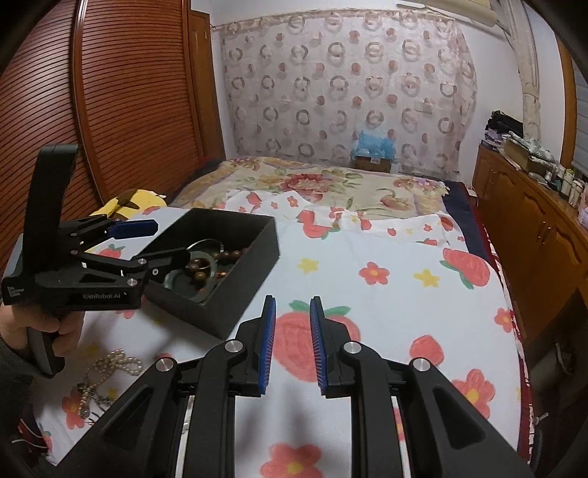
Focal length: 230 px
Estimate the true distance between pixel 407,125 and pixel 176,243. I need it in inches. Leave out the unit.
78.3

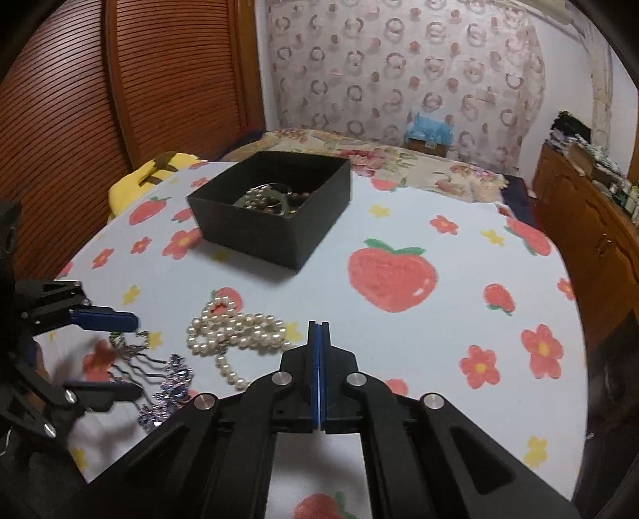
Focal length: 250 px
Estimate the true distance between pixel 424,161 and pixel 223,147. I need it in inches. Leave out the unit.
41.4

